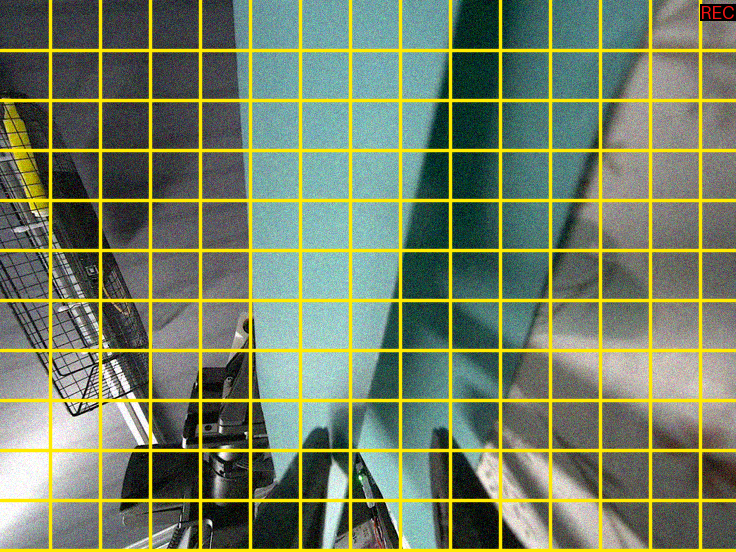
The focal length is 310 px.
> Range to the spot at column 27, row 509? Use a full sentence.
The z-distance from the camera to the spot at column 27, row 509 is 0.604m.
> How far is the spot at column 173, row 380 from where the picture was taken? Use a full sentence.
The camera is separated from the spot at column 173, row 380 by 0.633m.
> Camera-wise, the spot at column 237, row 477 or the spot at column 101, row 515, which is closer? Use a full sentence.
Out of the spot at column 237, row 477 and the spot at column 101, row 515, closest to the camera is the spot at column 237, row 477.
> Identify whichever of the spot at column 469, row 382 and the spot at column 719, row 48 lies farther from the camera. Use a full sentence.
Between the spot at column 469, row 382 and the spot at column 719, row 48, the greater distance from the camera belongs to the spot at column 469, row 382.
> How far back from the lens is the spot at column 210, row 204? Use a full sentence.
The range from the camera to the spot at column 210, row 204 is 0.565m.
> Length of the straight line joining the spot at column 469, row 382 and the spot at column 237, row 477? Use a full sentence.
The spot at column 237, row 477 lies at a distance from the spot at column 469, row 382 of about 0.333m.
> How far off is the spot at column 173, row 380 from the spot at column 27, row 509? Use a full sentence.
The vector from the spot at column 27, row 509 to the spot at column 173, row 380 has a length of 0.323m.
